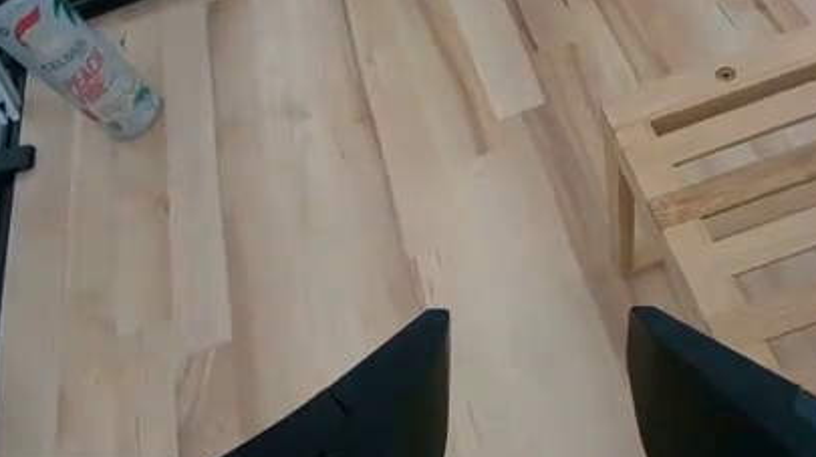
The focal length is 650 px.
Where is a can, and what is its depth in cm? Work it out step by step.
Location: (17, 11)
Opposite edges: (37, 75), (85, 24)
Size in pixels = √((85 − 37)² + (75 − 24)²) = 70 px
Physical size ≈ 5.3 cm
Depth = focal length × physical size ÷ size in pixels = 650 × 5.3 ÷ 70 = 49.2 cm
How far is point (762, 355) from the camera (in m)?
0.227
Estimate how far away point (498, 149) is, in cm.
49.3
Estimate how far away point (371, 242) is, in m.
0.476
